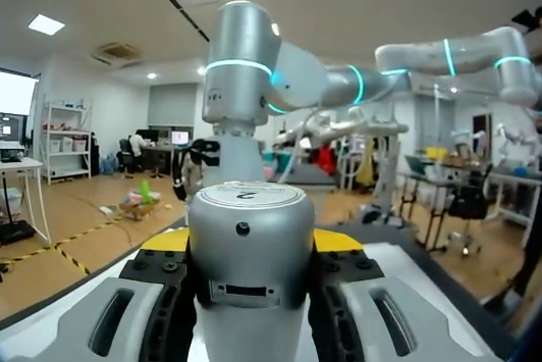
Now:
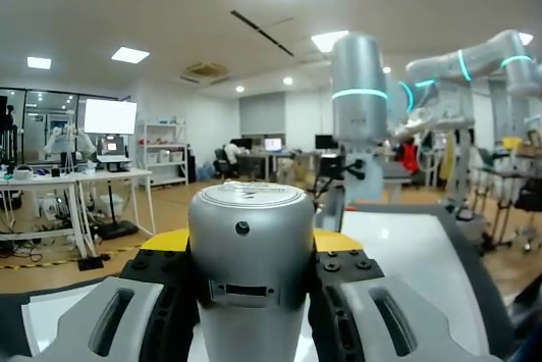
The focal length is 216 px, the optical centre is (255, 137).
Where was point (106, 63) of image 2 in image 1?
[21, 32]
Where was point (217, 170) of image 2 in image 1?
[120, 163]
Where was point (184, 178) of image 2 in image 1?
[87, 171]
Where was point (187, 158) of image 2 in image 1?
[91, 148]
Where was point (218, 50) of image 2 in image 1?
[134, 29]
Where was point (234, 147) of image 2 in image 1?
[140, 138]
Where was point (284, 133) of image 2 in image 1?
[192, 126]
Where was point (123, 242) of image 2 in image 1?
[21, 248]
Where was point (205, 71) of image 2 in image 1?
[118, 52]
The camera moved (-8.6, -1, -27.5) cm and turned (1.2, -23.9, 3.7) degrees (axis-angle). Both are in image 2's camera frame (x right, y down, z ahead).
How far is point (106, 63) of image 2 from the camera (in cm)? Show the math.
Same point in image 1: (21, 32)
Lens distortion: too large to triangulate
Depth by eye ≈ 337.6 cm
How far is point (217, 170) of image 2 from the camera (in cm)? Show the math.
Same point in image 1: (120, 163)
Lens distortion: too large to triangulate
Depth by eye ≈ 530.5 cm
